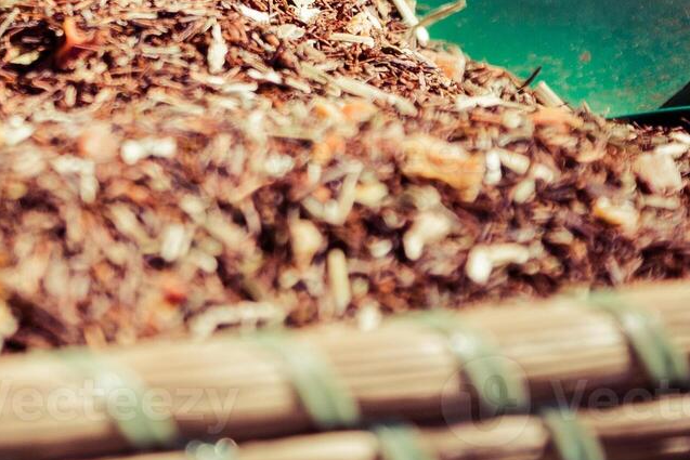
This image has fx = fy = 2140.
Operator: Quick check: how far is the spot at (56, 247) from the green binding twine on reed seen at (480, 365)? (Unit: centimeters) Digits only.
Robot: 7.2
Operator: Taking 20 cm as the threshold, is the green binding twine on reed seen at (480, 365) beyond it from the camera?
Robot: Yes.
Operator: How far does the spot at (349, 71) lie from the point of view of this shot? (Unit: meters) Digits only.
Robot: 0.415
